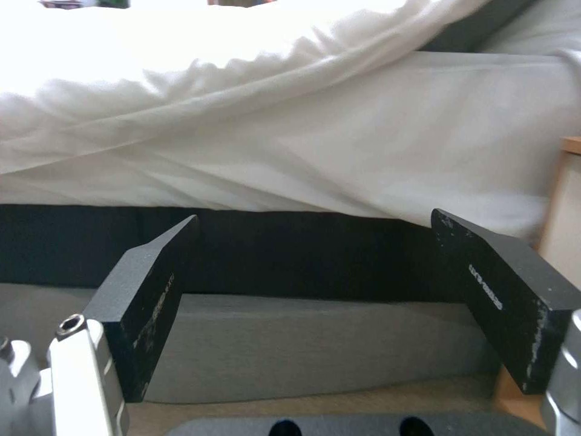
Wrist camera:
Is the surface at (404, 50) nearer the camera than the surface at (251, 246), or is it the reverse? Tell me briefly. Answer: The surface at (404, 50), by the look of it.
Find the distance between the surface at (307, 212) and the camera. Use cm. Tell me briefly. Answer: Approximately 49.2 cm.
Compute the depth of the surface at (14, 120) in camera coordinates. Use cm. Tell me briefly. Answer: 37.7 cm or so.
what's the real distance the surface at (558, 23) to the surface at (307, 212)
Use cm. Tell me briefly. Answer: ~45.4 cm
